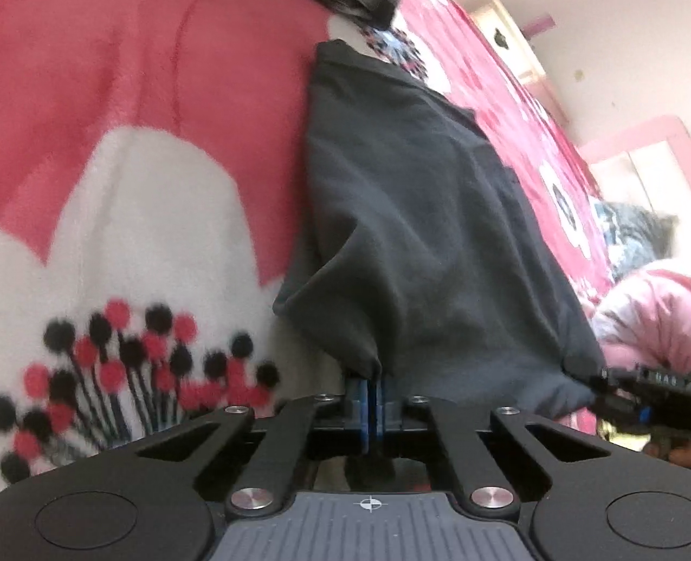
Prompt: how far away is the red flowered blanket near [100, 119] from the camera in this shot
Response: About 0.129 meters

Prompt: how far away is point [99, 315] from the camera in this shot
Response: About 0.114 meters

Prompt: how far away is point [102, 41] from the camera in this shot
Response: About 0.136 meters

Prompt: how far away is point [517, 448] from the camera in this shot
Response: About 0.075 meters

Prompt: how far away is point [259, 269] from the camera in this shot
Response: About 0.167 meters

